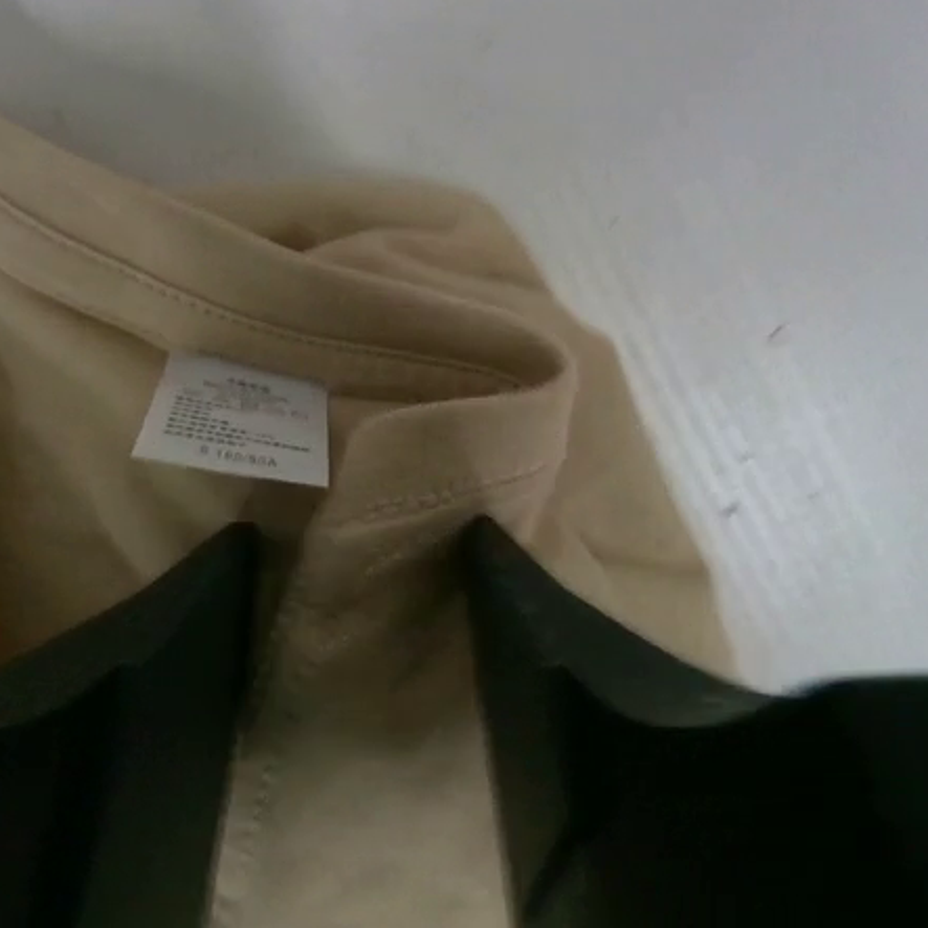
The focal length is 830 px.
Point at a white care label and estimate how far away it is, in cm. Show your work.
Pixel: (223, 415)
Endpoints: (151, 403), (327, 434)
Span in pixels = √((327 - 151)² + (434 - 403)²) = 179 px
Physical span ≈ 3.1 cm
Distance from the camera = focal length · physical span / span in pixels = 830 · 3.1 / 179 = 14.4 cm
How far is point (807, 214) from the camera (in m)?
0.18
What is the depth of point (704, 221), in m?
0.18
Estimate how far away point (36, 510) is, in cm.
16.9
